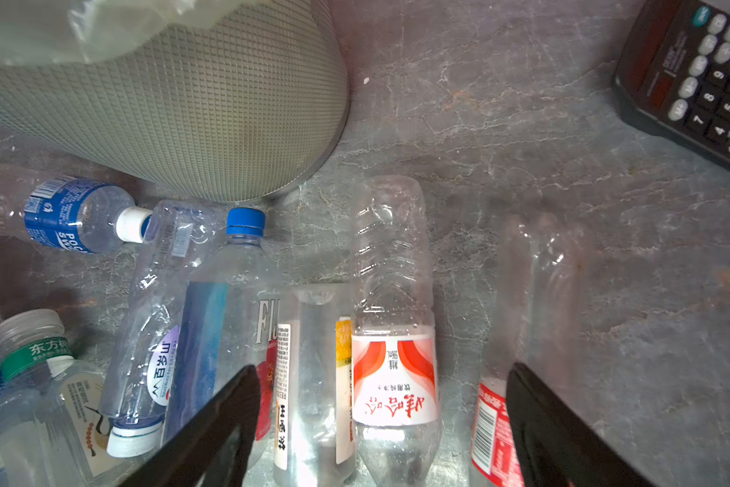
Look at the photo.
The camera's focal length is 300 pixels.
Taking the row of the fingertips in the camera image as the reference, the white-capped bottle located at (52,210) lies above it.
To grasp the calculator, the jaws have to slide right.
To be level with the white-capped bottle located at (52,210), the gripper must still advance 16.5 cm.
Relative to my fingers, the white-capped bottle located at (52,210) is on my left.
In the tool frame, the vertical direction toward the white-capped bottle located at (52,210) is down.
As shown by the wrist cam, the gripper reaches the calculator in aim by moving up.
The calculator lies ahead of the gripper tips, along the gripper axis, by 20.5 cm.
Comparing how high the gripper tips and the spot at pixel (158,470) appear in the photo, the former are higher.
